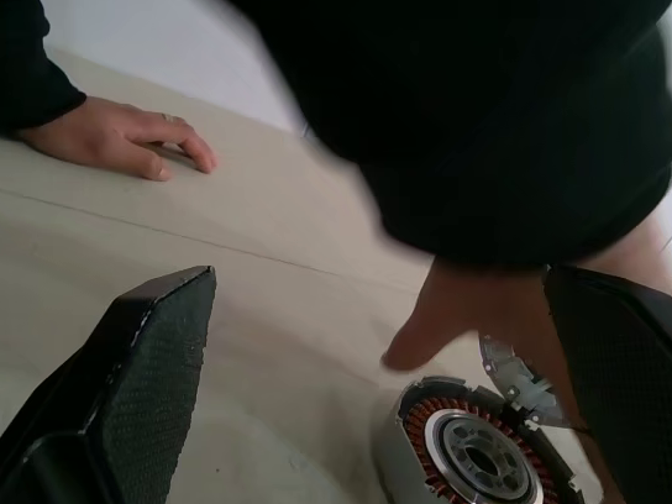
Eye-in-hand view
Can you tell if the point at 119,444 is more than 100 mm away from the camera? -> nope
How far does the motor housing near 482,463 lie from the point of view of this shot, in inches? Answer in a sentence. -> The distance between the lens and the motor housing near 482,463 is 8.4 in.
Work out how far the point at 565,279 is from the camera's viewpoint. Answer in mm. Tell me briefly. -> The point at 565,279 sits 95 mm from the camera.
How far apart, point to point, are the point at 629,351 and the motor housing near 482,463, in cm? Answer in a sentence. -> The vector from the point at 629,351 to the motor housing near 482,463 has a length of 16.1 cm.
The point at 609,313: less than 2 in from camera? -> nope
